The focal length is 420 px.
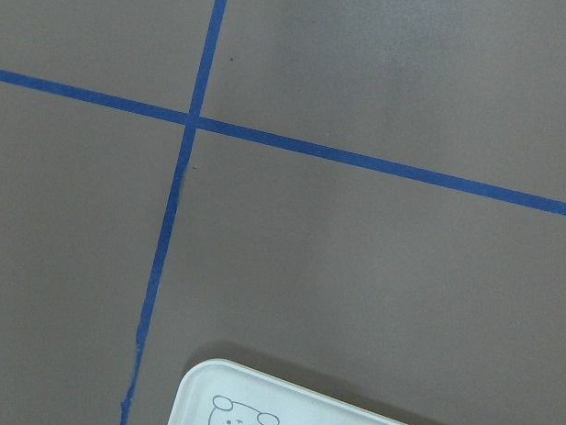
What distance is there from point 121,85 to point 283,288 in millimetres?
224

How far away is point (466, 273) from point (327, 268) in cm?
11.3

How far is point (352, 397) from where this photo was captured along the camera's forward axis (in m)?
0.36

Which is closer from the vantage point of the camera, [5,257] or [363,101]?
[363,101]

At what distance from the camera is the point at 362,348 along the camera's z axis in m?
0.36

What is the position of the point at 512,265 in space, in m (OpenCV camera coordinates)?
(0.186, 0.043, 0.344)

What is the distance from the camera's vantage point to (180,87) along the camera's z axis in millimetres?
360

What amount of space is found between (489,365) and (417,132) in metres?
0.20

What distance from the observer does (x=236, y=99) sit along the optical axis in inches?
14.03

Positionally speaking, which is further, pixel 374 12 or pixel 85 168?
pixel 85 168

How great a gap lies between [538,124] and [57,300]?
43.5 centimetres

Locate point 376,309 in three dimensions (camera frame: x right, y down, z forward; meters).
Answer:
(0.078, 0.081, 0.356)

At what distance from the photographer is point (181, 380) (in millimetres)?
373

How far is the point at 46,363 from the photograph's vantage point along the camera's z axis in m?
0.38

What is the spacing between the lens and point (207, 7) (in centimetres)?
35.4

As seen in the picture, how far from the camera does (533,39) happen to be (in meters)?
0.33

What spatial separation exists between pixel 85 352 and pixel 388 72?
35.8cm

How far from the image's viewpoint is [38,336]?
1.258 feet

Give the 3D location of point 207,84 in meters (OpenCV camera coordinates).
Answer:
(-0.064, -0.108, 0.358)

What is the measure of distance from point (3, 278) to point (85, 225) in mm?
94

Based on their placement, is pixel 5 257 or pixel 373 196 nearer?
pixel 373 196
